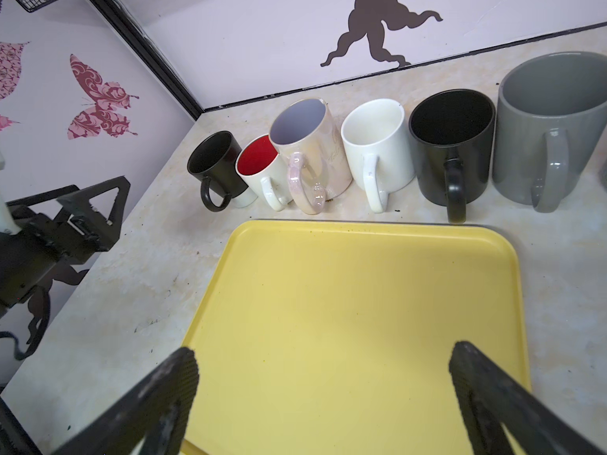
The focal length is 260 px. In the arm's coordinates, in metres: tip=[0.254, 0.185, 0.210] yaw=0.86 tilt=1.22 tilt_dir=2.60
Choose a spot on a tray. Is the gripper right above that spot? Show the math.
Tray: at (337, 310)
Where the gripper would land: (410, 412)
Offset right in the picture ≈ -0.061 m
Offset up in the picture ≈ 0.091 m
Picture right, in the arm's axes = (cos(yaw), sin(yaw)) = (cos(0.86), sin(0.86)) = (0.652, 0.758)
Picture up, in the arm's axes = (-sin(yaw), cos(yaw)) = (-0.758, 0.652)
Move = offset right · picture right + offset up · picture up = -0.061 · (0.652, 0.758) + 0.091 · (-0.758, 0.652) = (-0.109, 0.013) m
New position = tip + move = (0.254, 0.185) + (-0.109, 0.013) = (0.145, 0.198) m
Length of the move = √((-0.109)² + 0.013²) = 0.110 m
Lined up (within 0.02 m)? 0.110 ≥ 0.02, so no
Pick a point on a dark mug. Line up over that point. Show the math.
Dark mug: at (452, 118)
Where the gripper would land: (410, 412)
Offset right in the picture ≈ 0.115 m
Offset up in the picture ≈ 0.245 m
Picture right, in the arm's axes = (cos(yaw), sin(yaw)) = (cos(0.86), sin(0.86)) = (0.652, 0.758)
Picture up, in the arm's axes = (-sin(yaw), cos(yaw)) = (-0.758, 0.652)
Move = offset right · picture right + offset up · picture up = 0.115 · (0.652, 0.758) + 0.245 · (-0.758, 0.652) = (-0.111, 0.247) m
New position = tip + move = (0.254, 0.185) + (-0.111, 0.247) = (0.143, 0.432) m
Length of the move = √((-0.111)² + 0.247²) = 0.271 m
Lined up to begin with (within 0.02 m)? 0.271 ≥ 0.02, so no
